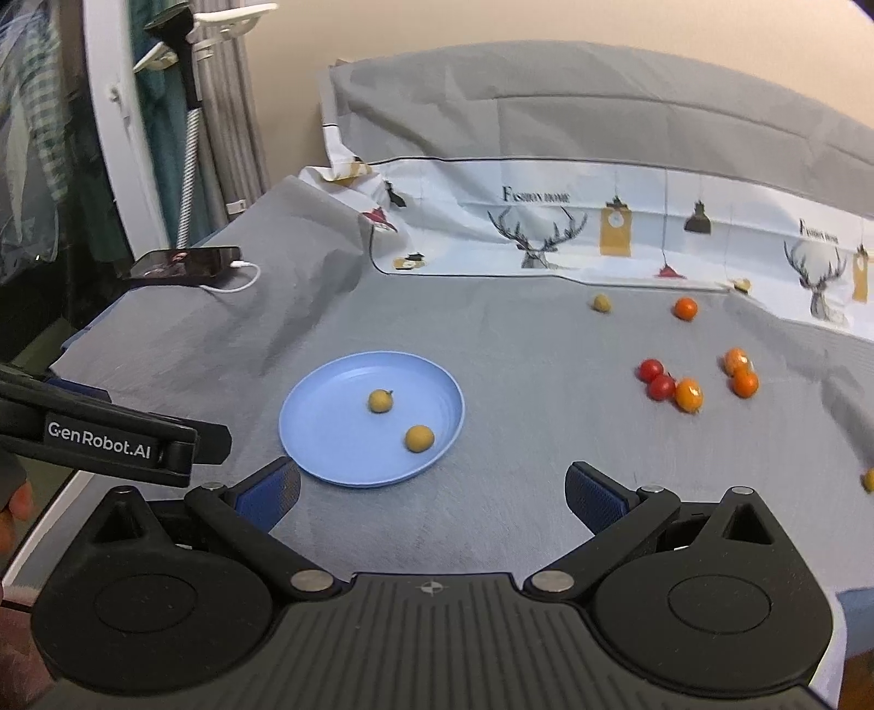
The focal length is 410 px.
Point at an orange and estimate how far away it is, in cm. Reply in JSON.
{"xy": [690, 397], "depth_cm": 40.9}
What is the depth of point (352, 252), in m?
0.63
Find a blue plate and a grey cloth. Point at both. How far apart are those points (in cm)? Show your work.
Blue plate: pixel (344, 444), depth ≈ 41.6 cm
Grey cloth: pixel (505, 99), depth ≈ 63.9 cm
Difference across the image ≈ 62.4 cm
Depth difference = 63.9 - 41.6 = 22.3 cm
Total distance = sqrt(difference across the image^2 + depth difference^2) = sqrt(62.4^2 + 22.3^2) = 66.3 cm
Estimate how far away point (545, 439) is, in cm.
41.5
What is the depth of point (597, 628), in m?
0.05
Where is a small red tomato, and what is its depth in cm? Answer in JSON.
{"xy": [650, 368], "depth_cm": 45.9}
